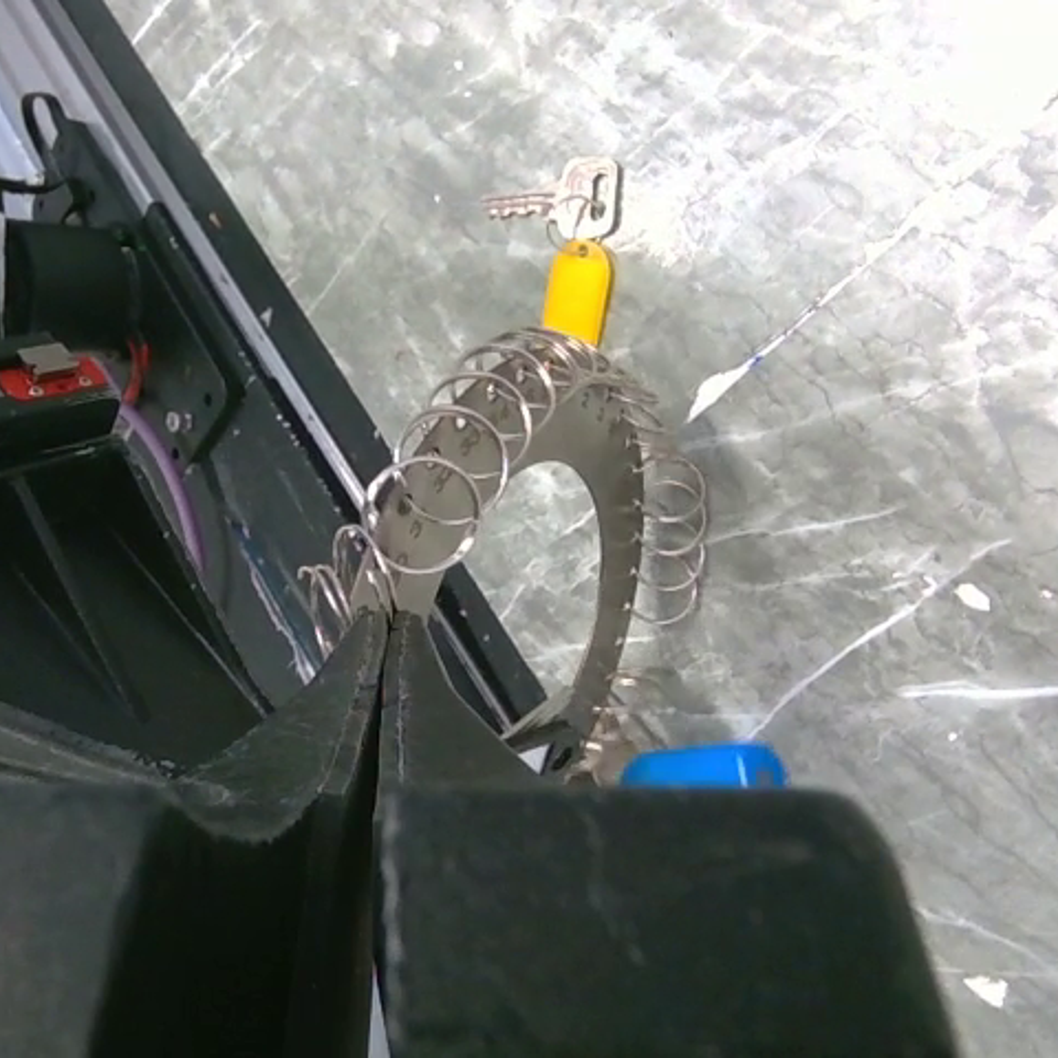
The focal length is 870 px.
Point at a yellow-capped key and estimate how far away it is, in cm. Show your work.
Position in the image: (583, 274)
Edge pixels: (550, 283), (608, 295)
Apparent span = √((608 - 550)² + (295 - 283)²) = 59 px
Actual span ≈ 2.0 cm
Distance from the camera = focal length · actual span / apparent span = 870 · 2.0 / 59 = 29.5 cm
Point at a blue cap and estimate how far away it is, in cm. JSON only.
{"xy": [724, 761], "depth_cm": 24.6}
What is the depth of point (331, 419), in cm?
37.2
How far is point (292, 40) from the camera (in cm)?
35.3
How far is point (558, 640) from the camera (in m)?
0.306
